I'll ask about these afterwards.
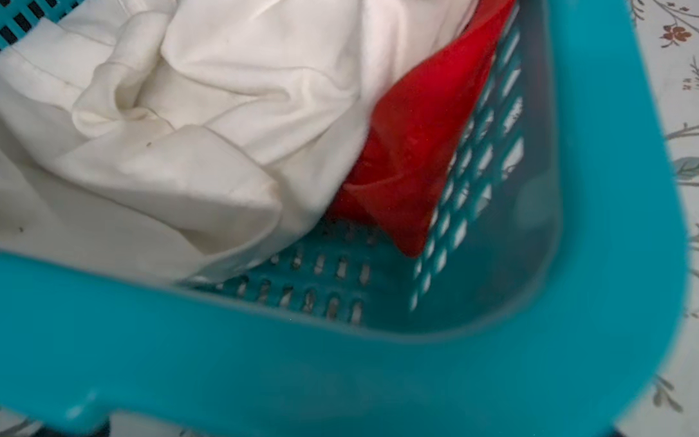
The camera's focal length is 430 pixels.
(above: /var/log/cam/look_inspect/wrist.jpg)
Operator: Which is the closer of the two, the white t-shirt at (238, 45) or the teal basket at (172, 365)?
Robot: the teal basket
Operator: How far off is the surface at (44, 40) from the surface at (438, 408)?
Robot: approximately 0.220 meters
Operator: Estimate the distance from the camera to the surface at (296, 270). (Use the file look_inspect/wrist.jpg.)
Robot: approximately 0.170 meters
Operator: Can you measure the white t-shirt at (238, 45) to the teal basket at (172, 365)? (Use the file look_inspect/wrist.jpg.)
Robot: approximately 0.143 meters
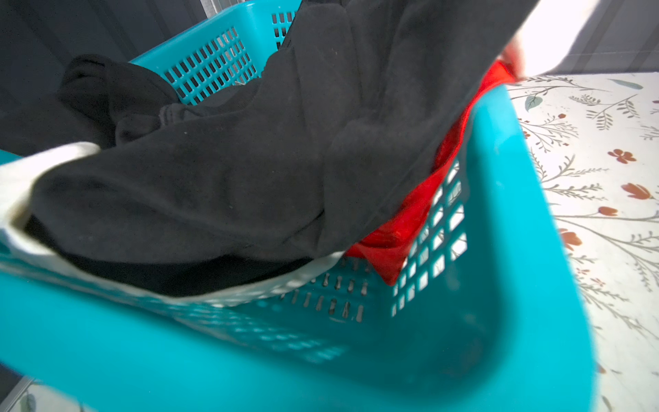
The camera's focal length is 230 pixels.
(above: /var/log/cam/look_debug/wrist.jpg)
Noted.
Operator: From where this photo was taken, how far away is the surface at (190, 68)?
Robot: approximately 0.221 meters
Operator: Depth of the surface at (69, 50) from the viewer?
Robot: approximately 0.207 meters
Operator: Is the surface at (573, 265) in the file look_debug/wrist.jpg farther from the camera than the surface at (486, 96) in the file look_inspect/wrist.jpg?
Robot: yes
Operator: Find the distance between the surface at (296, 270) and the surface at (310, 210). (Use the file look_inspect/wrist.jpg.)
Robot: approximately 0.025 meters
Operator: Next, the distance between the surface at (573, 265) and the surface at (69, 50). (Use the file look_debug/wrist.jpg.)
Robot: approximately 0.427 meters
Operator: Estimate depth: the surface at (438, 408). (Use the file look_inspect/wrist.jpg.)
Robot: approximately 0.047 meters
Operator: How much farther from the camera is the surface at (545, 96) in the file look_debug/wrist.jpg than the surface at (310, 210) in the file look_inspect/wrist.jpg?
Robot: 0.101 meters
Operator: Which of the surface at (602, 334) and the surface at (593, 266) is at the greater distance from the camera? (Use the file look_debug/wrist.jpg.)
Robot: the surface at (593, 266)
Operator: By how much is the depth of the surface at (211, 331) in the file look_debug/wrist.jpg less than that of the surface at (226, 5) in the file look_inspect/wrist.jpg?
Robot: 0.103 meters
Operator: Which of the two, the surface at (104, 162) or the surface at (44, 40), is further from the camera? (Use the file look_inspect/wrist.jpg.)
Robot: the surface at (44, 40)
